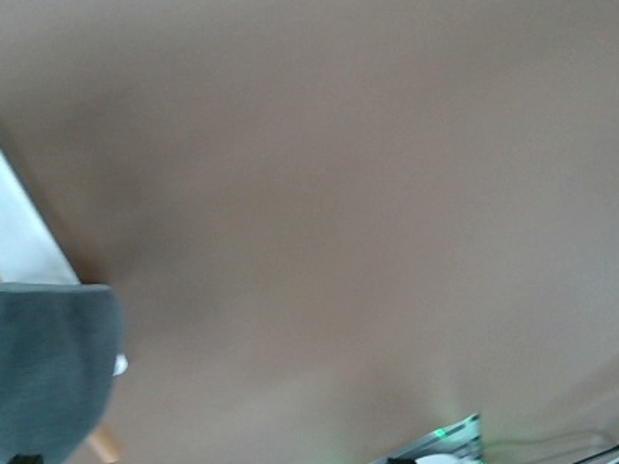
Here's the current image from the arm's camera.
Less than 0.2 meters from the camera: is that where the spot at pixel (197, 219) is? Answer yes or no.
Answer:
No.
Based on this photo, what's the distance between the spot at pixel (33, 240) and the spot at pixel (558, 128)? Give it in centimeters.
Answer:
Approximately 48 centimeters.
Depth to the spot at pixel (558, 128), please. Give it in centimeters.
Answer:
Approximately 58 centimeters.
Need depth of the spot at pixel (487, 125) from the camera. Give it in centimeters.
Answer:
Approximately 54 centimeters.
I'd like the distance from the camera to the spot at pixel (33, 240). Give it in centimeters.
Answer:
Approximately 41 centimeters.
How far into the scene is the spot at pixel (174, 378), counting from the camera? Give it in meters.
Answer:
Approximately 0.52 meters.
